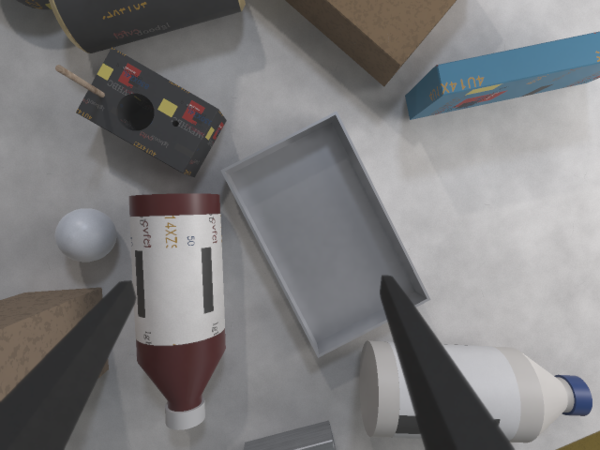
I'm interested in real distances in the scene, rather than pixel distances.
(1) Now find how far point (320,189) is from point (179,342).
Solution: 163 mm.
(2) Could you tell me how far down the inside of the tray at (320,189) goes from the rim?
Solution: 27 mm.
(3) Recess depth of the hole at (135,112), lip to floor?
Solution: 31 mm.
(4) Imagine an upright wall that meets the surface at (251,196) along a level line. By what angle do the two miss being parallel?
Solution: 90°.
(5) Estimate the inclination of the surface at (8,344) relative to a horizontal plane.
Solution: 90°.
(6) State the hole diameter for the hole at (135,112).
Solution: 28 mm.
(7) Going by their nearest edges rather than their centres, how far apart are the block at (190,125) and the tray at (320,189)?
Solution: 22 mm.
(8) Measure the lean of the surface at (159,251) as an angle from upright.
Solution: 85°.
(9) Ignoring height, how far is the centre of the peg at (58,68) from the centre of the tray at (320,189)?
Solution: 201 mm.
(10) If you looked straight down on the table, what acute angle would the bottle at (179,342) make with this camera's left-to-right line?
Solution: 88°.
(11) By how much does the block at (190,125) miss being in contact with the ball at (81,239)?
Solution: 60 mm.
